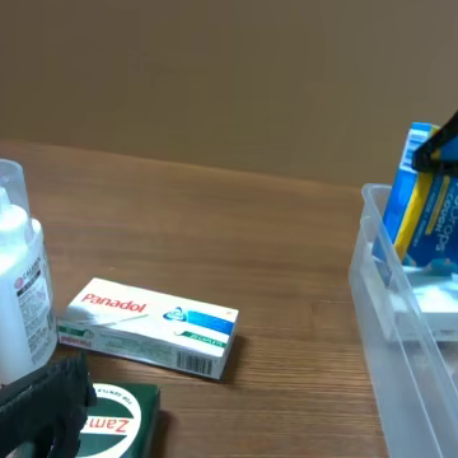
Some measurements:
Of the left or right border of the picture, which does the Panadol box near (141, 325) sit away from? right
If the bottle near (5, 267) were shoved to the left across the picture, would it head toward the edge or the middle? the edge
